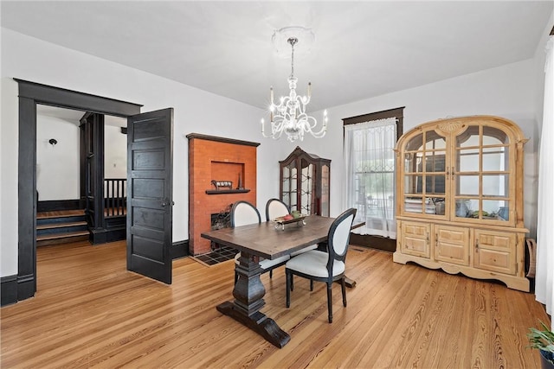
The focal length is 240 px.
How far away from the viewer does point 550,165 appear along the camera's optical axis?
2209 mm

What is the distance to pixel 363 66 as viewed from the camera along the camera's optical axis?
3.20 meters

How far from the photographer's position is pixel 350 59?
3.01 metres

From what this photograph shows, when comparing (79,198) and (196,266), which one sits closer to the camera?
(196,266)

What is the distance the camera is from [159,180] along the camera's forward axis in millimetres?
2998

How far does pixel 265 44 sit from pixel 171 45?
109 cm

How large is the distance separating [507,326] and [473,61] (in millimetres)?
3065

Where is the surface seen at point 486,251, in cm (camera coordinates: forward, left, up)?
(300, -263, -85)

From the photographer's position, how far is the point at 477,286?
9.53 feet

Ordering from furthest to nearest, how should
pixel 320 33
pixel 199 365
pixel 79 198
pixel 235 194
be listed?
pixel 79 198 > pixel 235 194 > pixel 320 33 > pixel 199 365

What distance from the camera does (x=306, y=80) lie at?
146 inches

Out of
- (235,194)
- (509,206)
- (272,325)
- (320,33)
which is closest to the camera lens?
(272,325)

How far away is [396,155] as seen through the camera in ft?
12.5

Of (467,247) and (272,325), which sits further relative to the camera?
(467,247)

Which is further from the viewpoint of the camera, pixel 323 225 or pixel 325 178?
pixel 325 178

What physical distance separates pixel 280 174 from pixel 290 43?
318cm

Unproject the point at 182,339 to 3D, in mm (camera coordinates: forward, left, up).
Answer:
(1932, 767, -1254)

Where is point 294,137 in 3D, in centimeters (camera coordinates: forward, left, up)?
(279, -21, 55)

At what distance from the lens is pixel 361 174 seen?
14.9 ft

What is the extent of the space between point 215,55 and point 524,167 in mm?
4135

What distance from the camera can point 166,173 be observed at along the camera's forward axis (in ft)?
9.57

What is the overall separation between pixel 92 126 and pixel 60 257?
2.83m

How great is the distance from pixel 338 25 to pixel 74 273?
4.38 metres
